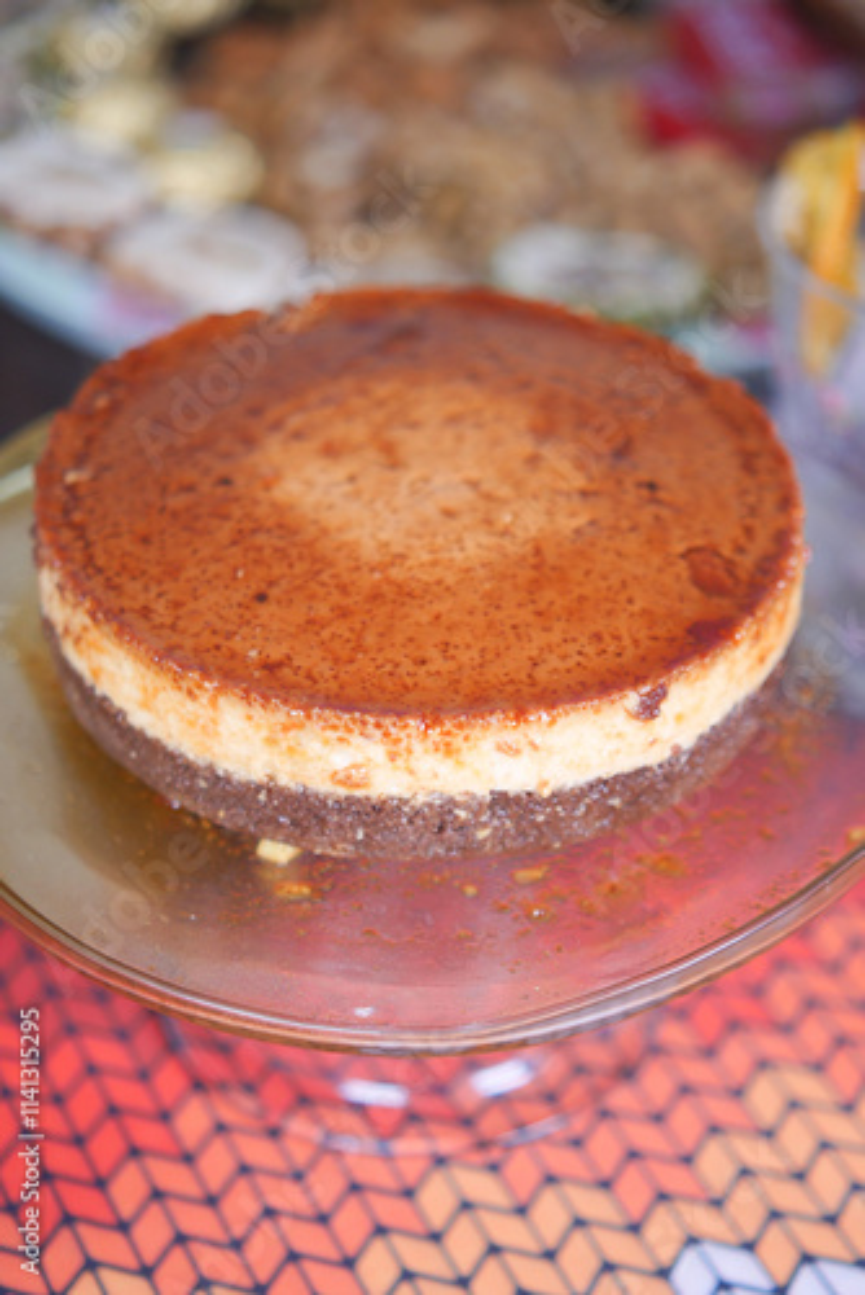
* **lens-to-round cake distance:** 628 mm.
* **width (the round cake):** 235 mm.
